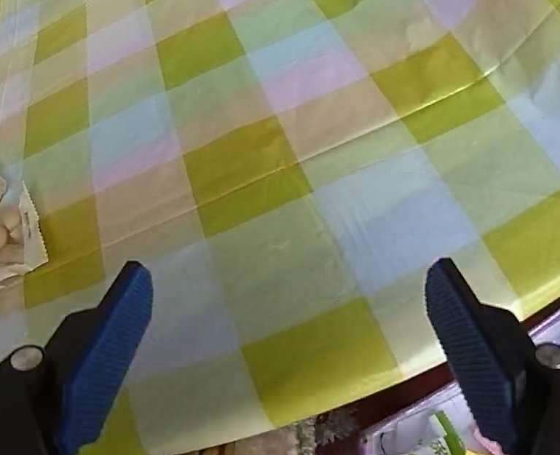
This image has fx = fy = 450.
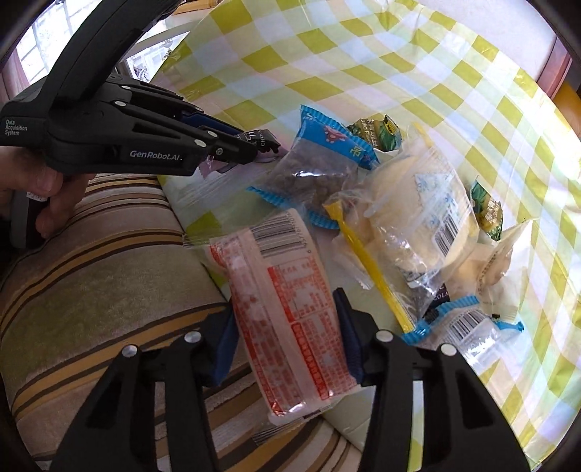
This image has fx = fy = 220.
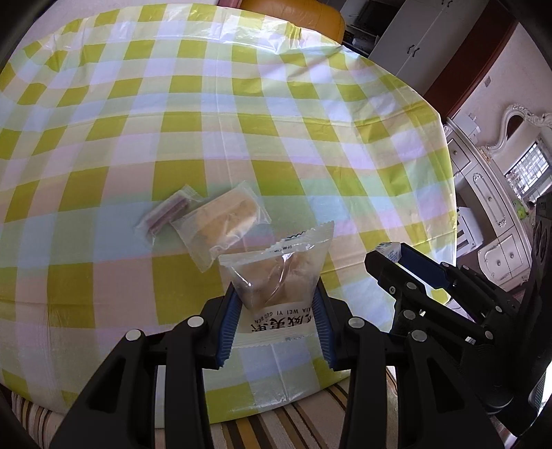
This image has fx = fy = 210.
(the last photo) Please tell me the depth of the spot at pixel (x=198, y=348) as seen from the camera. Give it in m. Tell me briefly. Close to 0.065 meters.
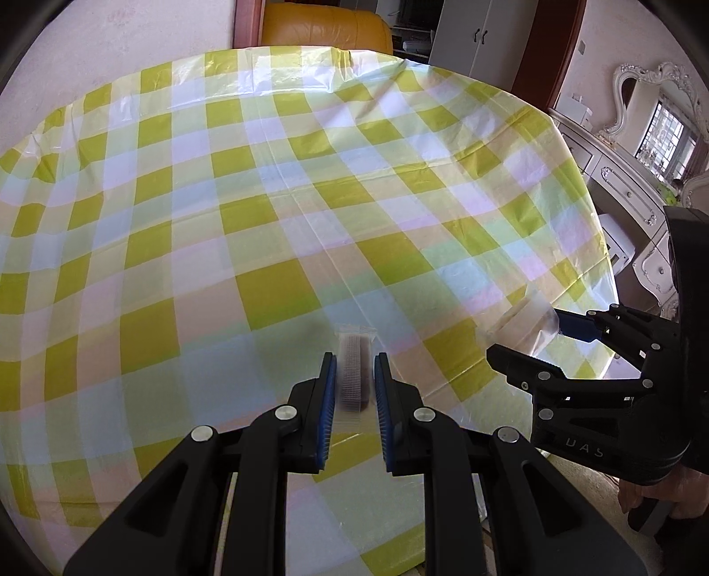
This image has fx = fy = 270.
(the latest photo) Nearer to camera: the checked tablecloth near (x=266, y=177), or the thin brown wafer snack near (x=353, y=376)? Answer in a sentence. The thin brown wafer snack is nearer.
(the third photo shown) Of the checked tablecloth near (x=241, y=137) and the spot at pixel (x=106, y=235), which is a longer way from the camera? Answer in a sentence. The checked tablecloth near (x=241, y=137) is the more distant one.
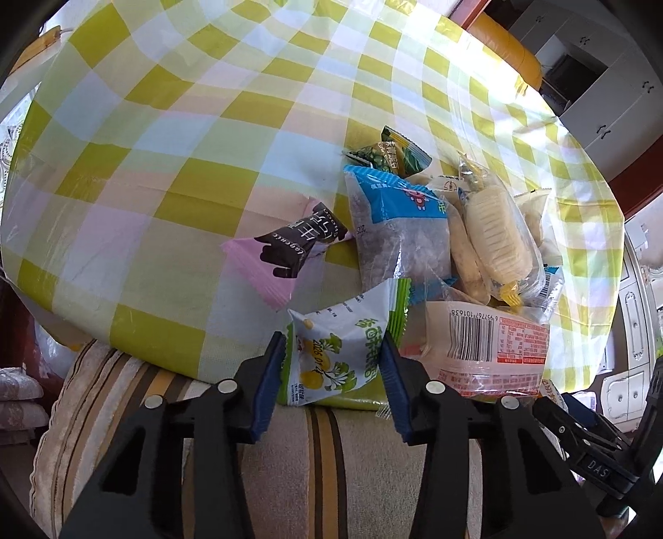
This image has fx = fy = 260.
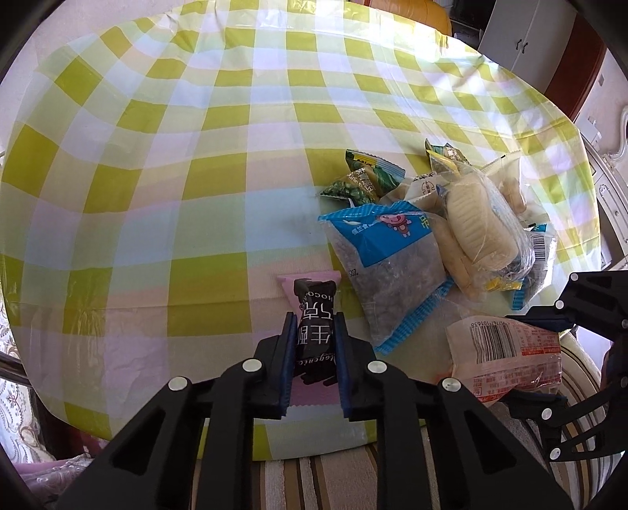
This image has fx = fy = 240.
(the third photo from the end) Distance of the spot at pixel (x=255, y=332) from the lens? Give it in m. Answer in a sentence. The spot at pixel (x=255, y=332) sits about 0.186 meters away.
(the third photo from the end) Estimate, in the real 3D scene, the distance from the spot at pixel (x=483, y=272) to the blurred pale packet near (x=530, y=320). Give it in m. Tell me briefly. About 0.115 meters.
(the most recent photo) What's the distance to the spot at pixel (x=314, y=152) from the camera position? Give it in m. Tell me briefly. Close to 0.223 meters.
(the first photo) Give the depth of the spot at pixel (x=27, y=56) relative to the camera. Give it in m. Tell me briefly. Depth: 0.337 meters.
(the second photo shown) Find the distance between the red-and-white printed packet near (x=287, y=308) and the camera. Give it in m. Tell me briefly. 0.091 meters, roughly.
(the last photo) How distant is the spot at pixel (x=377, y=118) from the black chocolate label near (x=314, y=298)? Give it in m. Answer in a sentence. It's about 0.276 meters.
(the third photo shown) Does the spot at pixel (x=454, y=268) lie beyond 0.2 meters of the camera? No
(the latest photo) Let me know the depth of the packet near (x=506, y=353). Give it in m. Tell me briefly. Around 0.094 meters.
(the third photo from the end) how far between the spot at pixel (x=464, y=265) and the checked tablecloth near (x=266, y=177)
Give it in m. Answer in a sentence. The distance is about 0.252 meters.
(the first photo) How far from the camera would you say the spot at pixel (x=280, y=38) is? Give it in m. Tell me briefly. Approximately 0.267 meters.
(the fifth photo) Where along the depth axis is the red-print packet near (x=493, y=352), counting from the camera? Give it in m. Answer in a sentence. The depth is 0.109 meters.
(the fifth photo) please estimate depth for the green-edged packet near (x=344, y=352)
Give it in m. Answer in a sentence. It's roughly 0.102 meters from the lens.
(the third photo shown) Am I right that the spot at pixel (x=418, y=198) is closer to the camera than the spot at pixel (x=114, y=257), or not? No
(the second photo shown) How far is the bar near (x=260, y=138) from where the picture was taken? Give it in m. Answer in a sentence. I'd estimate 0.167 meters.
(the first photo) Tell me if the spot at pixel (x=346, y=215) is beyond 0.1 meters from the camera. Yes
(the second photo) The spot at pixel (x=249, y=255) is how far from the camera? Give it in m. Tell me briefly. Somewhere near 0.103 meters.
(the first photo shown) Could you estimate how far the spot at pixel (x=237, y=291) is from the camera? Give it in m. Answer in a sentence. The spot at pixel (x=237, y=291) sits about 0.200 meters away.
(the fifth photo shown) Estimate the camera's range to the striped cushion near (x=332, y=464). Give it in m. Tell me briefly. Approximately 0.090 meters.
